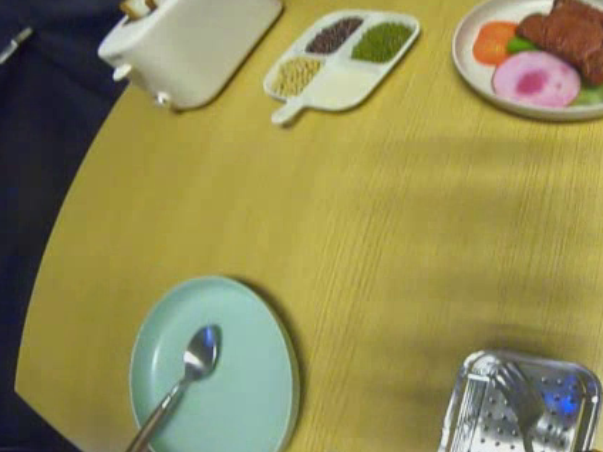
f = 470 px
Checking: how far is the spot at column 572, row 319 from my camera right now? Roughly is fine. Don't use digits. twenty-seven centimetres
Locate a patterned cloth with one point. can't see any patterned cloth
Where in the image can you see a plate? column 245, row 417
